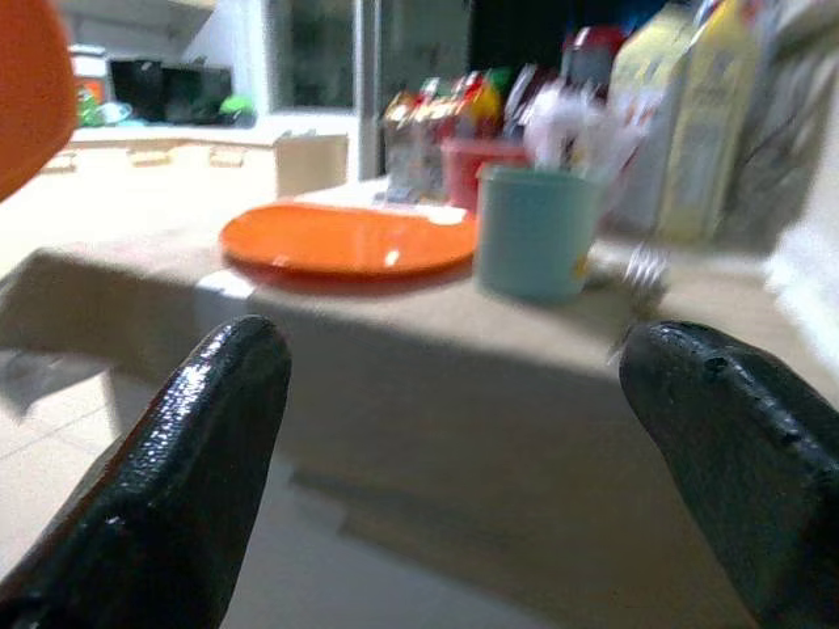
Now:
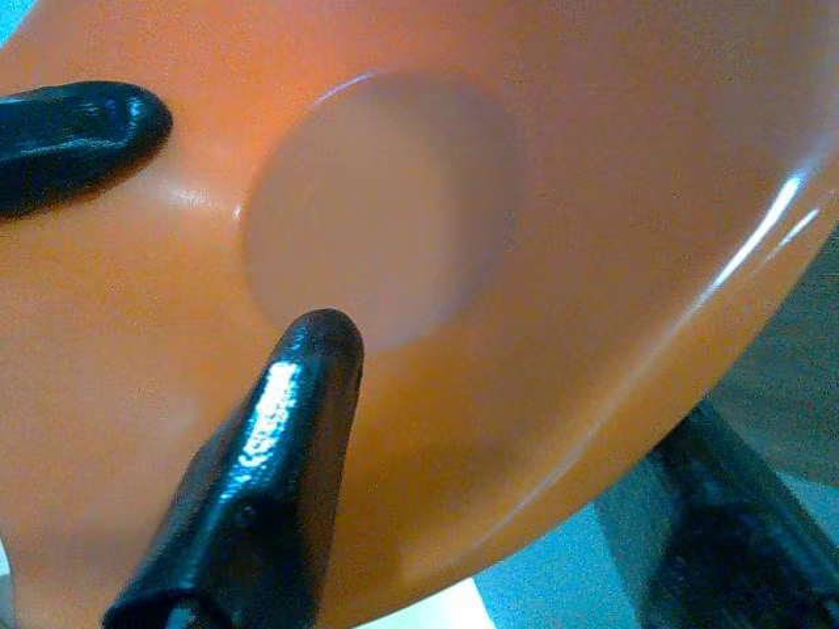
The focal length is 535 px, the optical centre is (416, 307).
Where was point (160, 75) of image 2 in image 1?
out of view
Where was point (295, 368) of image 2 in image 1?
moved
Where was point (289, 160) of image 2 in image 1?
out of view
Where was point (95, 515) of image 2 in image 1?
out of view
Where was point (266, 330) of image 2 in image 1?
out of view
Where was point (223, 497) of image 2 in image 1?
on the gripper
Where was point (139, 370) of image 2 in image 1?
out of view
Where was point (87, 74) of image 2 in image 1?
out of view
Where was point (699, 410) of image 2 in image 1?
on the gripper
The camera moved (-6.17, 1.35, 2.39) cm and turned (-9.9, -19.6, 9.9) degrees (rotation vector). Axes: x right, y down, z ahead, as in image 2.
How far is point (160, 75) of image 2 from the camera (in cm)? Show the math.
Match in image 1: out of view, so can't triangulate
Estimated depth ≈ 17.0 cm
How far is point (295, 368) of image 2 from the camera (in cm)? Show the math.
Match in image 1: it moved, so can't triangulate
Estimated depth ≈ 7.4 cm
